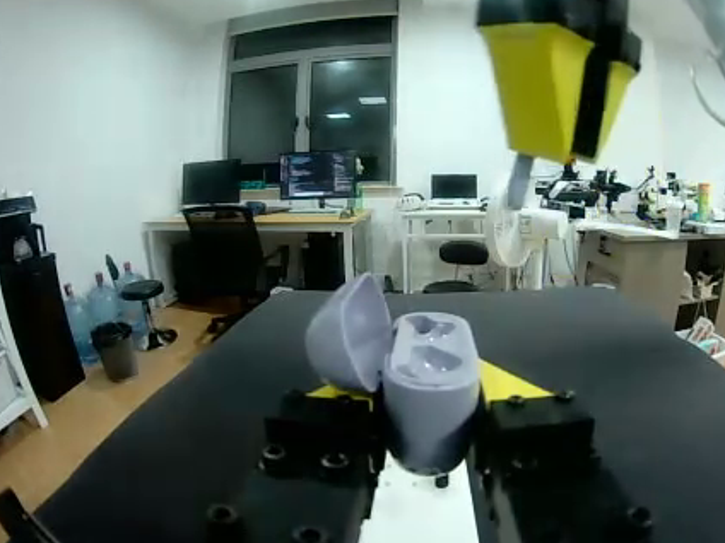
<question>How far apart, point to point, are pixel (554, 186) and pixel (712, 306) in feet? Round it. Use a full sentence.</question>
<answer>Taking depth into account, pixel (554, 186) and pixel (712, 306) are 4 ft apart.</answer>
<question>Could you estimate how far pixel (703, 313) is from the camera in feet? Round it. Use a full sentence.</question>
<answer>Looking through the camera, pixel (703, 313) is about 4 ft away.</answer>
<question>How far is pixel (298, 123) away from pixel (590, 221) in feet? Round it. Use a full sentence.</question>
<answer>In the real scene, pixel (298, 123) and pixel (590, 221) are separated by 8 ft, point to point.</answer>
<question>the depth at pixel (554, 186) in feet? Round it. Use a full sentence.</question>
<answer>In this image, the depth of pixel (554, 186) is roughly 5 ft.</answer>
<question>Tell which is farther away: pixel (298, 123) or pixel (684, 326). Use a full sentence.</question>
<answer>In terms of distance to the camera, between pixel (298, 123) and pixel (684, 326) the larger belongs to pixel (298, 123).</answer>
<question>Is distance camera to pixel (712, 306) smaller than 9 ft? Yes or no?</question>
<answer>Yes.</answer>
